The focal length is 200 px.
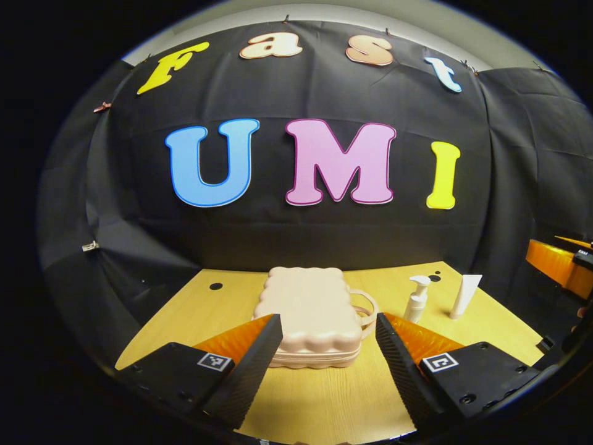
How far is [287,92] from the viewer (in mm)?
517

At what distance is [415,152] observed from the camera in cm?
56.9

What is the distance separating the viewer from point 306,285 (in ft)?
1.496

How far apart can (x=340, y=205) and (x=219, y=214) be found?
1.356 feet

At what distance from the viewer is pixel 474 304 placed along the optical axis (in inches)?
16.25

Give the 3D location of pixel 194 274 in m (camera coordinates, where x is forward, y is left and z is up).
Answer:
(0.850, 0.508, -0.275)

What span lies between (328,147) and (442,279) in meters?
0.715

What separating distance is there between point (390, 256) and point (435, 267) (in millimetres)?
248

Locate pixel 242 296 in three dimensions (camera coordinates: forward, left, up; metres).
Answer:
(0.656, 0.204, -0.293)

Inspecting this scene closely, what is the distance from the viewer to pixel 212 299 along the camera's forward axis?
634mm

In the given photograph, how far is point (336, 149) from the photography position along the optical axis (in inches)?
22.63

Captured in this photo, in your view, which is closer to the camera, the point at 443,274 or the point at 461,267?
the point at 443,274

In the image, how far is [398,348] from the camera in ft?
0.262

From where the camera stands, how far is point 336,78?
0.495 metres

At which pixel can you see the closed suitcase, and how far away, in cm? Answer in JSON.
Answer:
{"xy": [309, 315], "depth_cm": 34.4}

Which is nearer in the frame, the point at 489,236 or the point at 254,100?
the point at 254,100

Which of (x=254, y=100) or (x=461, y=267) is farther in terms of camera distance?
(x=461, y=267)

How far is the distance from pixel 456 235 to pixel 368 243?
0.443 m
